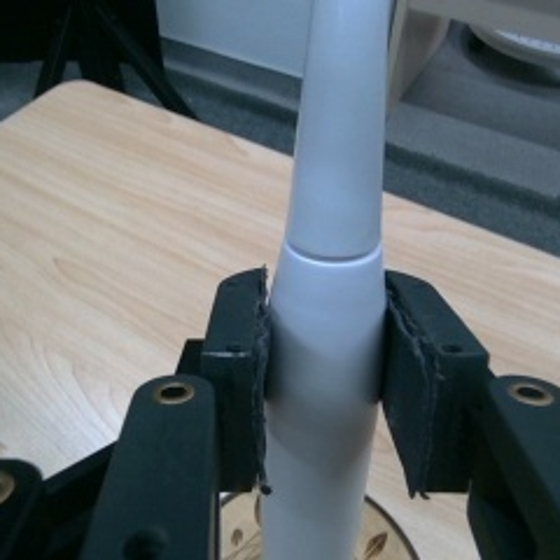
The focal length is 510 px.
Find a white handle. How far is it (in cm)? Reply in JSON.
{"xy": [327, 292], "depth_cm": 8.3}
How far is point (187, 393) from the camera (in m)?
0.071
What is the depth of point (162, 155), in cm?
42.1
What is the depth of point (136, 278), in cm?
34.0
